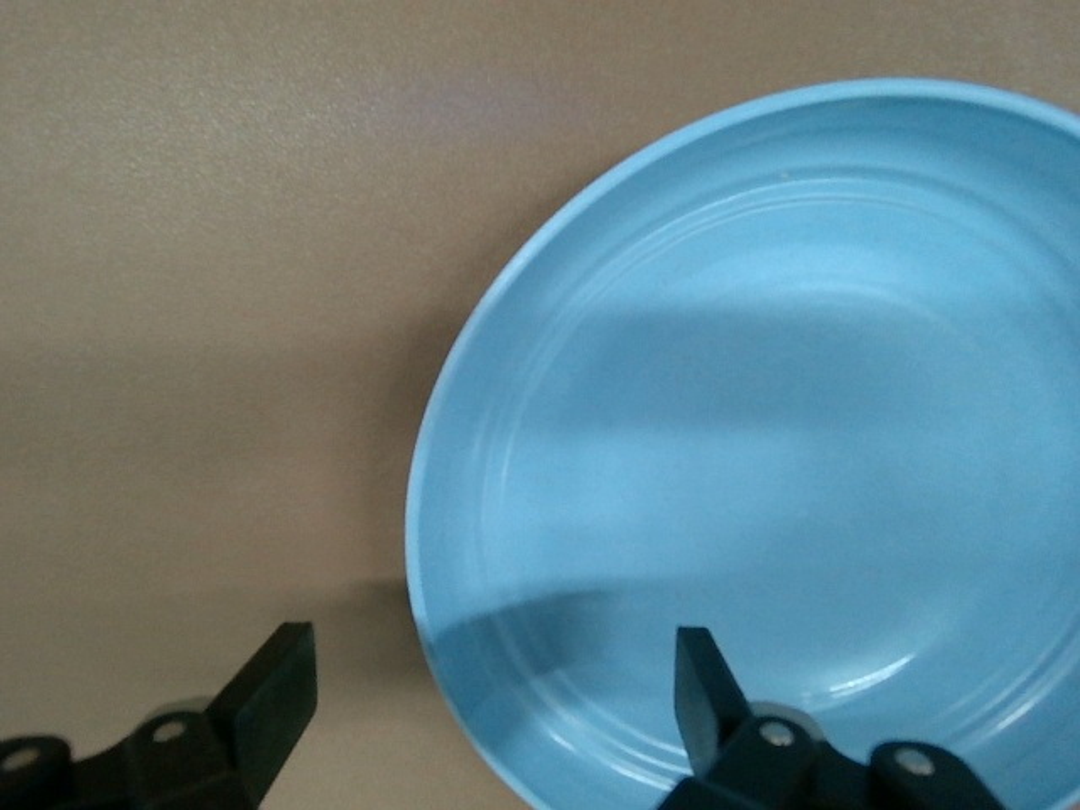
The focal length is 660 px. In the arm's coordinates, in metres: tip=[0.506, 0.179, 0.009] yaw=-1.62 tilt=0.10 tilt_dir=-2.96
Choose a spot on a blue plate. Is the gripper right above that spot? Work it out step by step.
Blue plate: at (760, 400)
Going straight down, the gripper lands at: (501, 638)
Offset right in the picture ≈ 0.064 m
Offset up in the picture ≈ 0.060 m
Picture right, in the arm's axes = (cos(yaw), sin(yaw)) = (cos(-1.62), sin(-1.62)) = (-0.049, -0.999)
Picture up, in the arm's axes = (-sin(yaw), cos(yaw)) = (0.999, -0.049)
Move = offset right × picture right + offset up × picture up = 0.064 × (-0.049, -0.999) + 0.060 × (0.999, -0.049) = (0.057, -0.067) m
New position = tip + move = (0.506, 0.179) + (0.057, -0.067) = (0.563, 0.112) m
Distance to move = √(0.057² + (-0.067)²) = 0.088 m
Lined up (within 0.02 m)? 0.088 ≥ 0.02, so no
